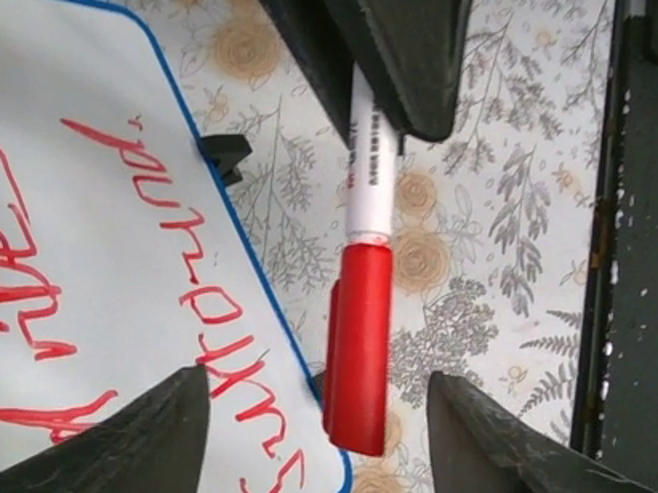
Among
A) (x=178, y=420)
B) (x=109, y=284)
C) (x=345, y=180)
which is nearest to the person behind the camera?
(x=178, y=420)

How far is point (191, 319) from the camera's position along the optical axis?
0.332m

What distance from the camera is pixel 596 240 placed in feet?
1.463

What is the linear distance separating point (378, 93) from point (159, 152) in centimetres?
24.6

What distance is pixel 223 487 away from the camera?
11.77 inches

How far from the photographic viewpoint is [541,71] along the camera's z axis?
462 mm

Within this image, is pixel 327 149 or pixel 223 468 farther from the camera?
pixel 327 149

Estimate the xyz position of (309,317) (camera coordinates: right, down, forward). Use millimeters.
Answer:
(-12, 43, 415)

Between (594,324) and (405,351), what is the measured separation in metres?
0.120

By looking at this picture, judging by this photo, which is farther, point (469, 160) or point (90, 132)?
point (469, 160)

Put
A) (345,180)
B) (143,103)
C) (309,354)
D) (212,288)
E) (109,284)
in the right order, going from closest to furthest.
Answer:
(109,284) < (212,288) < (143,103) < (309,354) < (345,180)

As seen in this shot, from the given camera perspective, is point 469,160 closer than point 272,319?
No

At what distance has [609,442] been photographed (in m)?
0.408

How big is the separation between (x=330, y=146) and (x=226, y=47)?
0.306 feet

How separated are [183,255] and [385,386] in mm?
230

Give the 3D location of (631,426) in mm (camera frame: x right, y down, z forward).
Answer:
(184, 110, 411)

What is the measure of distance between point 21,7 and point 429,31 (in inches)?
10.30

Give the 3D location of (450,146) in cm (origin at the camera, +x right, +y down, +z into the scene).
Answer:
(7.7, -6.3, 44.6)

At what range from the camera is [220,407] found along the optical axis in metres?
0.320

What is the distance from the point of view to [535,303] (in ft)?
1.397

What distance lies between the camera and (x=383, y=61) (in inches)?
5.50

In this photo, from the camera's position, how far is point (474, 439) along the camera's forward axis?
0.099 metres

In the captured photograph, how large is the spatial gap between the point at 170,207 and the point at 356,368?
242 mm
